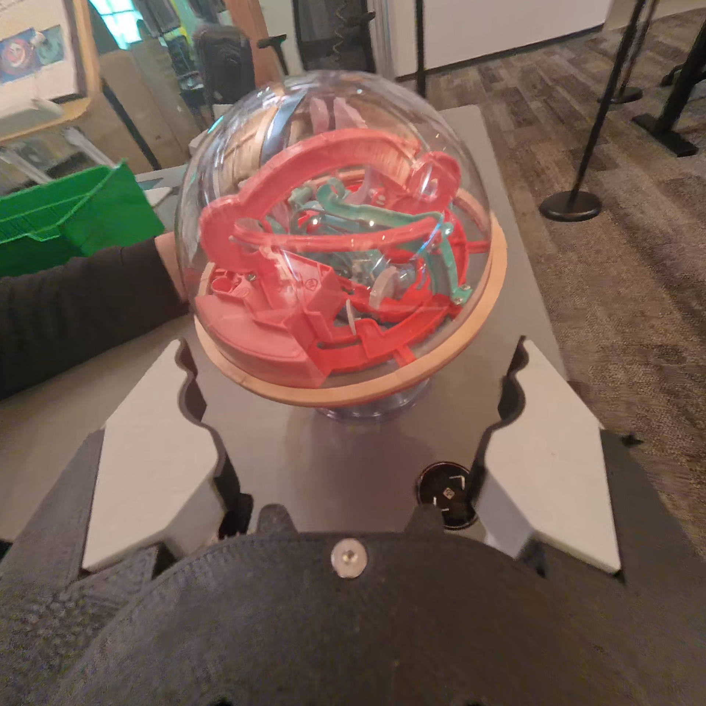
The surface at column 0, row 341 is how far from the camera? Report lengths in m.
0.27
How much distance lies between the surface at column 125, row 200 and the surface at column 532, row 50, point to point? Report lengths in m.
4.86
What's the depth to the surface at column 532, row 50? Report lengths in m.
3.29
